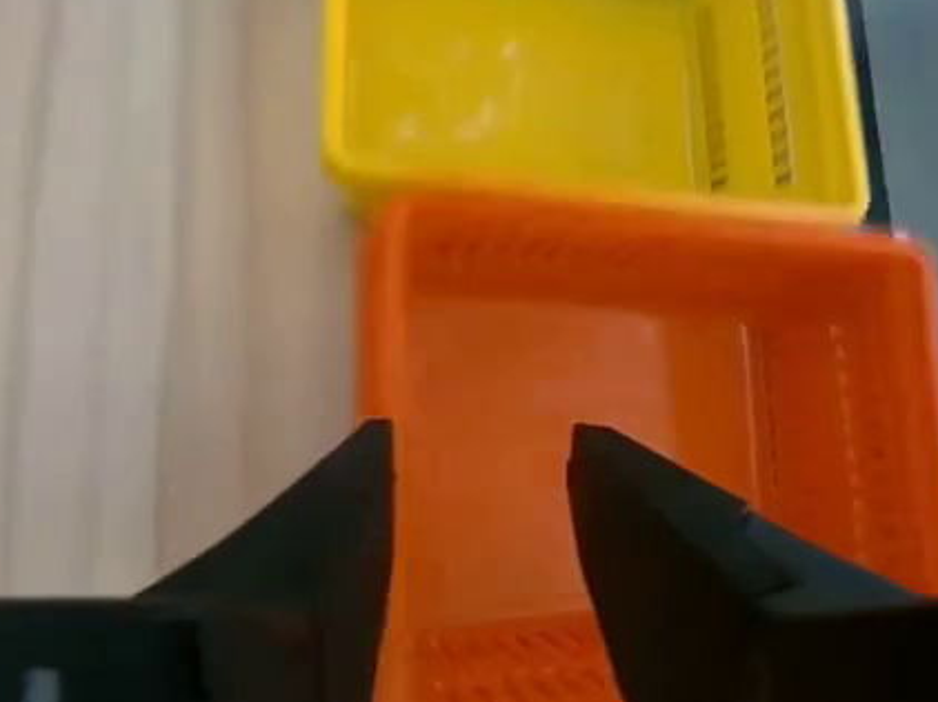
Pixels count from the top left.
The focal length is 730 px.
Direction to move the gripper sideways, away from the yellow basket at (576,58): left.
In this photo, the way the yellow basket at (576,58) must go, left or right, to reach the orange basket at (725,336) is right.
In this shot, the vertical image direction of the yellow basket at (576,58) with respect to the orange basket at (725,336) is up.
